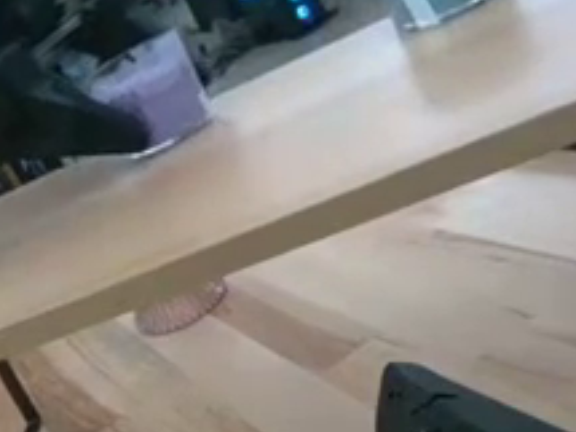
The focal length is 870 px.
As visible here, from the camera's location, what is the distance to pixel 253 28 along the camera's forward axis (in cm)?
530.9

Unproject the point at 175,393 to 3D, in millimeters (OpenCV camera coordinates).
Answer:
(-67, 106, 518)

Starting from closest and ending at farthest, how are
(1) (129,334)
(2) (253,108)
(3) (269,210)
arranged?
1. (3) (269,210)
2. (2) (253,108)
3. (1) (129,334)

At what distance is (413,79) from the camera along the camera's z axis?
348 mm

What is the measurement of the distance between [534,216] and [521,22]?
20.8 cm

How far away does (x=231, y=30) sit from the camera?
5.295 meters

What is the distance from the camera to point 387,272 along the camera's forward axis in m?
0.551

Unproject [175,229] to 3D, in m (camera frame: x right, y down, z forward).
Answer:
(-0.041, 0.005, 0.314)

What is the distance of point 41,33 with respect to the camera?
42.8 centimetres

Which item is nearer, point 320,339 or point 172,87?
point 172,87

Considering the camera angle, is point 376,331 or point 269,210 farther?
point 376,331

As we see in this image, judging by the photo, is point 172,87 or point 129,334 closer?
point 172,87

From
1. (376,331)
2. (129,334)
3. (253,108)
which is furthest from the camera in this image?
(129,334)

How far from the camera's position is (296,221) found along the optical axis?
280mm

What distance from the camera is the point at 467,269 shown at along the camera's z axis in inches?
20.42

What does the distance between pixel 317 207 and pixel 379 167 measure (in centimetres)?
2.3

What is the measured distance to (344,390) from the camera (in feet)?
1.500

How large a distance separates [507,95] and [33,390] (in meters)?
0.419

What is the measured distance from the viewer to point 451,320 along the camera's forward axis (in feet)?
1.564

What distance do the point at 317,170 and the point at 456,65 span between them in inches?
2.84

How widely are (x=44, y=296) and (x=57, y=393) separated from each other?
0.295m

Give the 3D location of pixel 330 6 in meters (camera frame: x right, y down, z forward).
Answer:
(0.221, -1.229, 5.398)

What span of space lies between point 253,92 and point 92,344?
0.271 m
